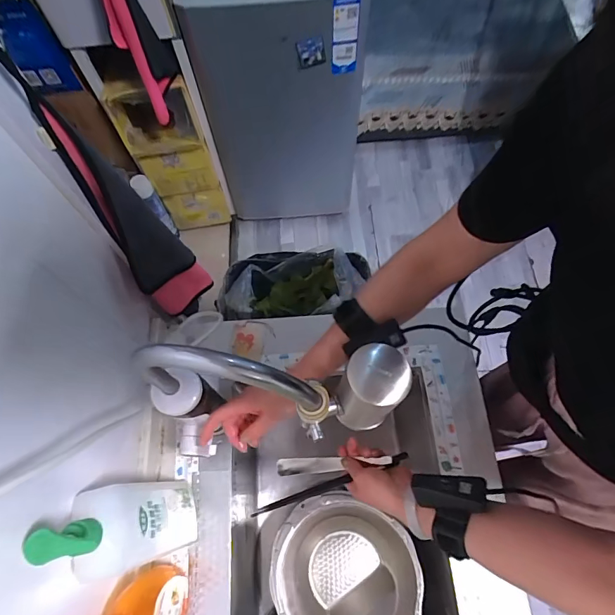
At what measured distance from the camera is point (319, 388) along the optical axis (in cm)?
34.9

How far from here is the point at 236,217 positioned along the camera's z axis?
1639mm

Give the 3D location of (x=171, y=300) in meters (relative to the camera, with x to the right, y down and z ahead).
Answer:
(-0.228, -0.011, 0.664)

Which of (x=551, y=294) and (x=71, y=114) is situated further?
(x=71, y=114)

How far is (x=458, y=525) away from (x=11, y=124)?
1.900ft

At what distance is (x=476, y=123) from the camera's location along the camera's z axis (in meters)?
1.776

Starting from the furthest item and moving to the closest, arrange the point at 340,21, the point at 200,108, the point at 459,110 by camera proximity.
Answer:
the point at 459,110 > the point at 200,108 > the point at 340,21

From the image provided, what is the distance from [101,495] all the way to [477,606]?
49.9 centimetres

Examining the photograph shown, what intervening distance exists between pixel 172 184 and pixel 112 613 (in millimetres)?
1256

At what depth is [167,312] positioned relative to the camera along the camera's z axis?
0.675 m

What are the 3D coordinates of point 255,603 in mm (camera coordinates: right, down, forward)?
(-90, 512, 672)

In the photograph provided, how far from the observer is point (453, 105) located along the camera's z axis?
1723mm

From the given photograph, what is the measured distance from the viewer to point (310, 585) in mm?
692

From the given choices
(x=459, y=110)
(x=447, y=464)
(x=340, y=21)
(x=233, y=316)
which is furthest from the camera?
(x=459, y=110)

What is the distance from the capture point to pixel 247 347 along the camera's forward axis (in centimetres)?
65.9

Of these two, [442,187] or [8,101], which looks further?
[442,187]

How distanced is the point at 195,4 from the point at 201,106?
27.6 cm

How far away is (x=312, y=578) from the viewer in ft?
2.273

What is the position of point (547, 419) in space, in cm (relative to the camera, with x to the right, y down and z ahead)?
(28.3, 13.2, 47.2)

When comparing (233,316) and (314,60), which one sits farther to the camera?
(314,60)

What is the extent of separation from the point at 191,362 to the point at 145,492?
0.918ft

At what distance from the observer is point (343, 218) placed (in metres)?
1.684

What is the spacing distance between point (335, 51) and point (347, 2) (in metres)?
0.123
